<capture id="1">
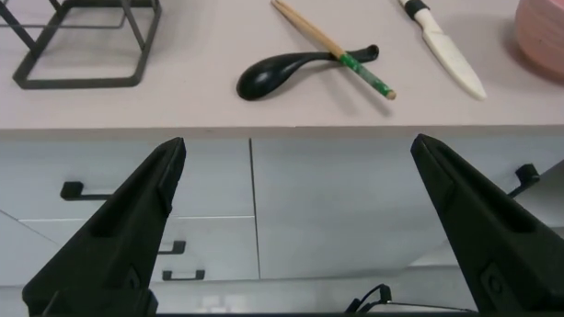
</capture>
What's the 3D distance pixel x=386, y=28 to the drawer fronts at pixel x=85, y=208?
Close to 48.8 centimetres.
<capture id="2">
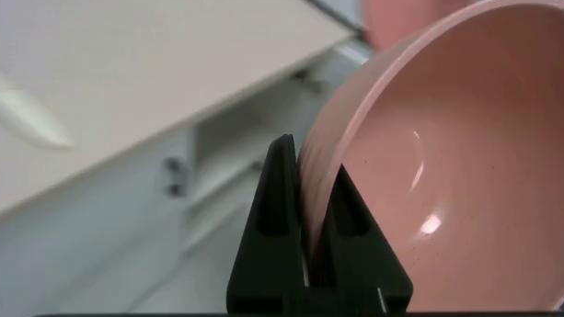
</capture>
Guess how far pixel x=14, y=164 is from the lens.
It's 30.5 centimetres away.
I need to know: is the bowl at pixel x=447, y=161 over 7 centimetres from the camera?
yes
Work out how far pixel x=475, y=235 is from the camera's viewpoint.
16.1 centimetres, roughly.
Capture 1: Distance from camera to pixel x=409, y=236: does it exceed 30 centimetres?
yes
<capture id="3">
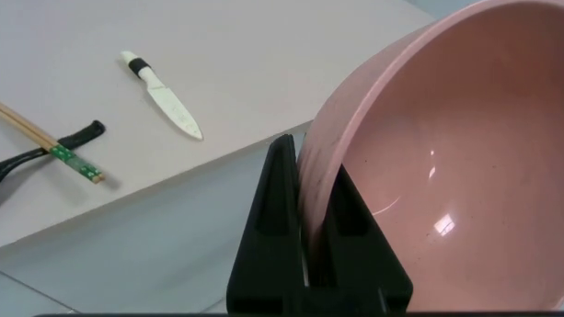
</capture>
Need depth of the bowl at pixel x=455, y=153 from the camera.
Close to 16.0 centimetres.
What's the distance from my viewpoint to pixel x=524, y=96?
Depth: 13.6 centimetres.
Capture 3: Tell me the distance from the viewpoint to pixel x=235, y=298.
Around 6.3 centimetres.
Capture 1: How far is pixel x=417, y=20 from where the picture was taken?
38.6 centimetres from the camera.
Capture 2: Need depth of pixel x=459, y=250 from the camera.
Estimated at 16.1 centimetres.
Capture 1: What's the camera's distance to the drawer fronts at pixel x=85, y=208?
Looks like 43.7 centimetres.
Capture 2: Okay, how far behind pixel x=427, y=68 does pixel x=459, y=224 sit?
3.0 centimetres more distance.
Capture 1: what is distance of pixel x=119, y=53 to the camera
Maybe 33.0 centimetres.
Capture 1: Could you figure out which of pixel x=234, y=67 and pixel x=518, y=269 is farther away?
The farther one is pixel x=234, y=67.
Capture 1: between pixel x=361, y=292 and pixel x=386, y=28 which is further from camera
Pixel x=361, y=292 is further away.
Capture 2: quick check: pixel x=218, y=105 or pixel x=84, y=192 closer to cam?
Closer: pixel x=84, y=192
